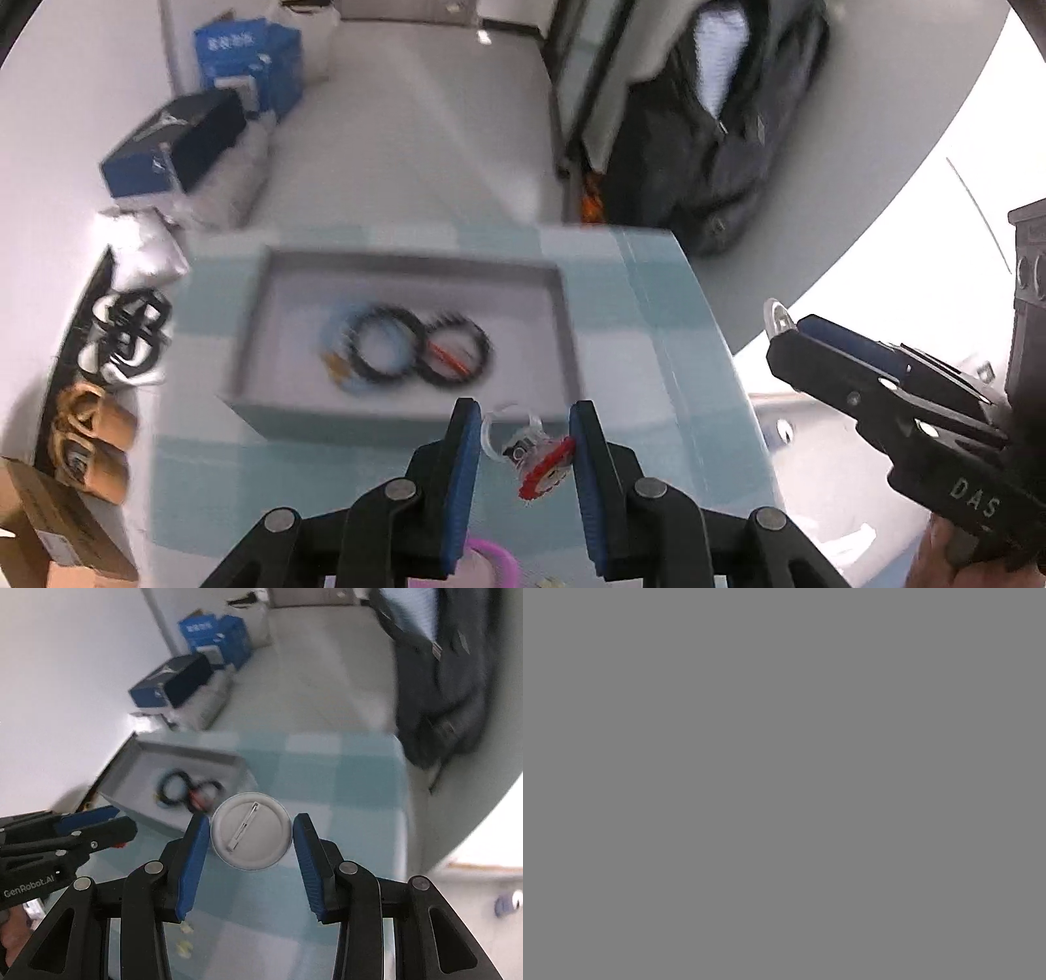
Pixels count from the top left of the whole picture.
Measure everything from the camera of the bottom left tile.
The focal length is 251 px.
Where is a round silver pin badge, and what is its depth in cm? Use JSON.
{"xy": [252, 831], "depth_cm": 11.8}
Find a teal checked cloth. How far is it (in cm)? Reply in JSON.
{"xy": [327, 765], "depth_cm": 29.5}
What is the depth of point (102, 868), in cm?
27.4
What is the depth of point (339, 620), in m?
1.641
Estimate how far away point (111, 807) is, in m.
0.181
